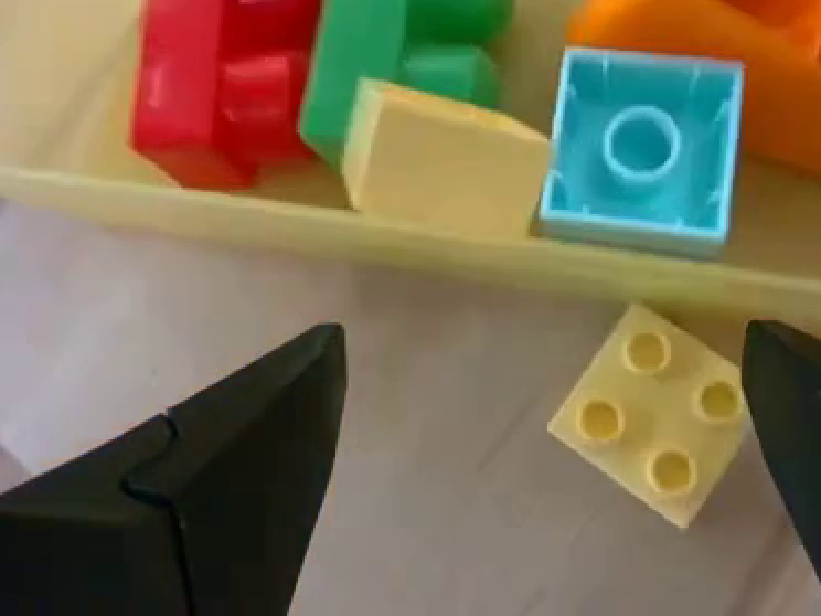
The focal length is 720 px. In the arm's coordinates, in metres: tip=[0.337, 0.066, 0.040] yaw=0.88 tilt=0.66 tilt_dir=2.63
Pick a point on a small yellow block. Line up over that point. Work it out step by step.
Small yellow block: at (652, 411)
Going straight down, the gripper lands at: (562, 380)
Gap right in the image ≈ 0.018 m
Gap up in the image ≈ -0.007 m
Image right, in the arm's axes = (cos(yaw), sin(yaw)) = (cos(0.88), sin(0.88)) = (0.637, 0.771)
Image up, in the arm's axes = (-sin(yaw), cos(yaw)) = (-0.771, 0.637)
Move = gap right * image right + gap up * image up = 0.018 * (0.637, 0.771) + (-0.007) * (-0.771, 0.637) = (0.017, 0.009) m
Goal = tip + move = (0.337, 0.066) + (0.017, 0.009) = (0.354, 0.075) m
Distance to move = sqrt(0.017^2 + 0.009^2) = 0.019 m
Already lined up (within 0.02 m)? 0.019 < 0.02, so yes
